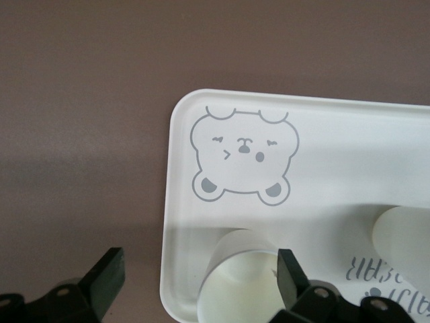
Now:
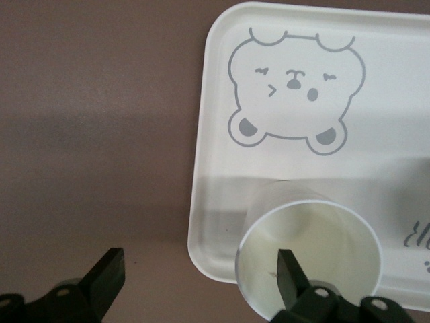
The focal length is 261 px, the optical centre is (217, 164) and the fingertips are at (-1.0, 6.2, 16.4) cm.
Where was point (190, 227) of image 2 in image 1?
[161, 275]
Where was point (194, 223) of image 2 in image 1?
[165, 270]
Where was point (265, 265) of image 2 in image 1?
[227, 307]
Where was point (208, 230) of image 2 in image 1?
[178, 276]
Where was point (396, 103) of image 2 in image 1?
[326, 162]
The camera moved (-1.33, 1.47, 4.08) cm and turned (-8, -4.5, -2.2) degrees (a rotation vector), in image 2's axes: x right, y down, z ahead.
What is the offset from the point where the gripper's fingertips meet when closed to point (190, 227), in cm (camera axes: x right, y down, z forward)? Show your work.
Match in image 1: (161, 275)
Lens distortion: small
Without the rotation = (161, 275) rotated by (8, 4.5, 2.2) degrees = (181, 231)
Disparity in x = 181 - 190 = -9 px, too small to triangulate
Depth ≈ 21.9 cm
Right of the camera = (x - centre x) × depth / focal length = (190 - 217) × 21.9 / 261 = -2.3 cm
Down from the camera = (y - centre y) × depth / focal length = (227 - 164) × 21.9 / 261 = 5.3 cm
From the fingertips = (right, down, depth) - fingertips = (-2.3, 5.3, 21.9) - (-1.0, 6.2, 16.4) = (-1.3, -0.9, 5.5) cm
Between the fingers? no
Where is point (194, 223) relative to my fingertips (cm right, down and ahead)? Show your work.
Match in image 1: (165, 270)
Lens distortion: small
Without the rotation = (165, 270) rotated by (8, 4.5, 2.2) degrees = (185, 227)
Disparity in x = 185 - 194 = -9 px, too small to triangulate
Depth ≈ 22.2 cm
Right of the camera = (x - centre x) × depth / focal length = (194 - 217) × 22.2 / 261 = -2.0 cm
Down from the camera = (y - centre y) × depth / focal length = (223 - 164) × 22.2 / 261 = 5.0 cm
From the fingertips = (right, down, depth) - fingertips = (-2.0, 5.0, 22.2) - (-1.0, 6.2, 16.4) = (-1.0, -1.2, 5.8) cm
Between the fingers? no
